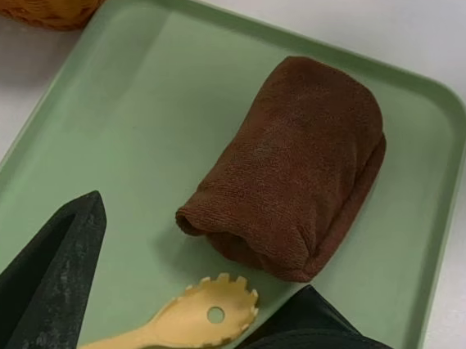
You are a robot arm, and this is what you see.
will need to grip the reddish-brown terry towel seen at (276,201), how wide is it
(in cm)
around 8.3 cm
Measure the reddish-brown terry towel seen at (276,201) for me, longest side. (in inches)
around 4.9 in
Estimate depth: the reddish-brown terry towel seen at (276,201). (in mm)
around 264 mm
